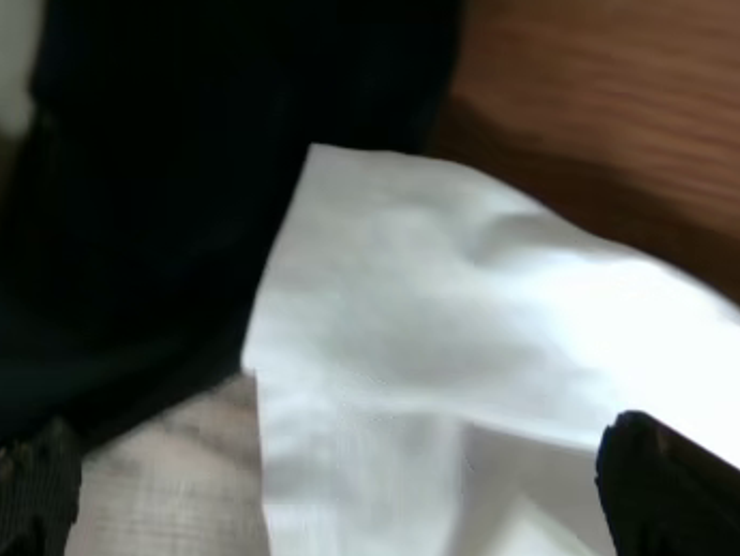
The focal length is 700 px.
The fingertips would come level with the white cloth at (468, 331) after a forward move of 7.1 cm.
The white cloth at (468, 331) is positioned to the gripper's right.
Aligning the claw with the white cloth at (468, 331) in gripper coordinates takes 3.2 cm to the right and 3.2 cm down.
